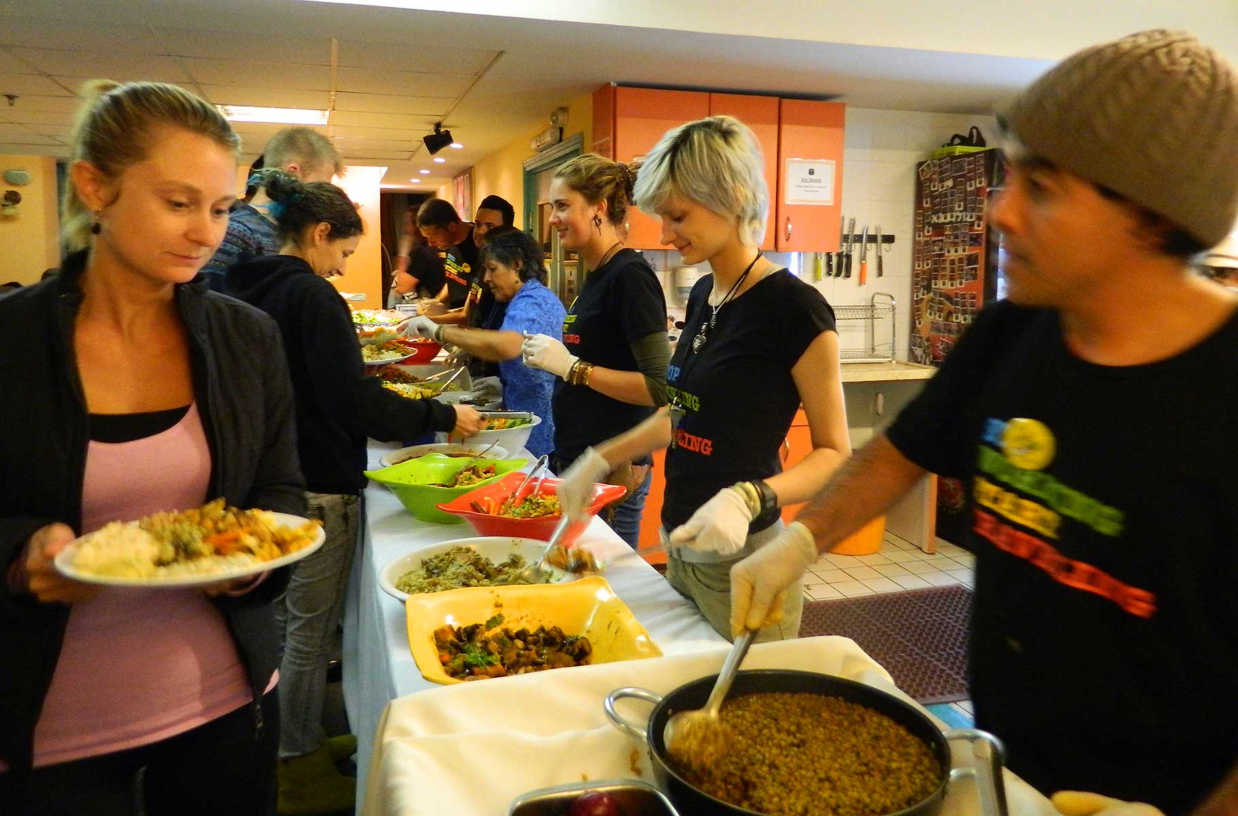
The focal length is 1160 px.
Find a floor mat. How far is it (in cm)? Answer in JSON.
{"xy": [905, 636], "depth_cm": 322.0}
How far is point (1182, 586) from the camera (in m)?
1.05
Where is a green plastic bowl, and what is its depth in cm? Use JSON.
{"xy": [428, 473], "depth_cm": 219.9}
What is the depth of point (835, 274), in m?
4.40
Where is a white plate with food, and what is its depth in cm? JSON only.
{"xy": [188, 549], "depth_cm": 129.0}
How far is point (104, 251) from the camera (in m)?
1.40
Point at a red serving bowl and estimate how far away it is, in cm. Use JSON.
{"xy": [525, 525], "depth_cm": 185.0}
